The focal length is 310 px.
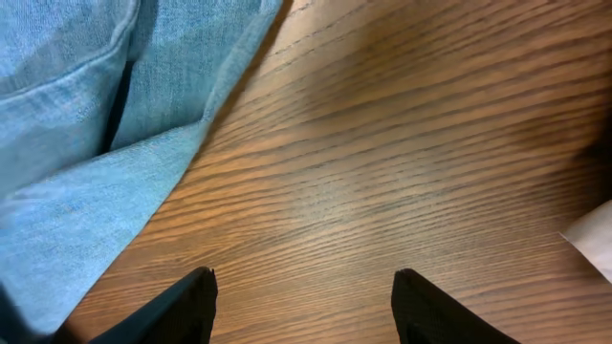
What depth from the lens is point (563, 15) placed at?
0.14 metres

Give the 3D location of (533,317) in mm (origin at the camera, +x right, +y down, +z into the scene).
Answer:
(174, 112, 233)

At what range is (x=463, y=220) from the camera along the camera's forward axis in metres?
0.20

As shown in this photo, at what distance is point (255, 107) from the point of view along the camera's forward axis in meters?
0.18

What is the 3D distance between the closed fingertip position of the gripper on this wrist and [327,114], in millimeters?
105

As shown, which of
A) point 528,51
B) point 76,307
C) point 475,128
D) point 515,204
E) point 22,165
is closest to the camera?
point 528,51

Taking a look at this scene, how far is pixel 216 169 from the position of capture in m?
0.20

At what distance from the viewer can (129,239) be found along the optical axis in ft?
0.78

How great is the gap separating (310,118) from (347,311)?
169 millimetres

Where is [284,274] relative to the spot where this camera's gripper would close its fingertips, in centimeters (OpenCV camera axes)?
(-1.4, 4.6, 14.7)

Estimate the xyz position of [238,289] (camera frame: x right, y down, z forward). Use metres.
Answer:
(-0.054, 0.098, 0.257)

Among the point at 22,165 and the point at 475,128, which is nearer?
the point at 475,128

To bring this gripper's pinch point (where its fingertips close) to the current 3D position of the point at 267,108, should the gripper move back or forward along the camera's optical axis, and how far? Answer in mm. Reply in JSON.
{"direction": "forward", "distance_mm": 82}

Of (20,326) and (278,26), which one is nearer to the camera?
(278,26)

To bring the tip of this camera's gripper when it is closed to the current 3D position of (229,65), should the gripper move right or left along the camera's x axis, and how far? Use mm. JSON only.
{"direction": "left", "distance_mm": 39}

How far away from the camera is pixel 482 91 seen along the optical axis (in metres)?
0.16

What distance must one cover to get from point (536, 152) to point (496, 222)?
0.164 ft

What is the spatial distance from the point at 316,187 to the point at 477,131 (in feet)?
0.32

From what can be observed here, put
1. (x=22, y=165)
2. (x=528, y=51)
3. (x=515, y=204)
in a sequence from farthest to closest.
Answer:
(x=22, y=165) > (x=515, y=204) > (x=528, y=51)

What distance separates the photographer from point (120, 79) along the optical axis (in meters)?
0.18

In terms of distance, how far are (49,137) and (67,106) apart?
0.03 m

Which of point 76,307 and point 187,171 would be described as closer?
point 187,171

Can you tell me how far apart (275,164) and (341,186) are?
44 millimetres

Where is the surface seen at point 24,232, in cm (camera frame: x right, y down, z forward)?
(-22.3, 5.0, 24.6)

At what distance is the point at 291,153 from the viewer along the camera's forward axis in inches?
7.44

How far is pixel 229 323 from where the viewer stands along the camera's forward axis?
0.925 ft

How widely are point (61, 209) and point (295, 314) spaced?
20.1 cm
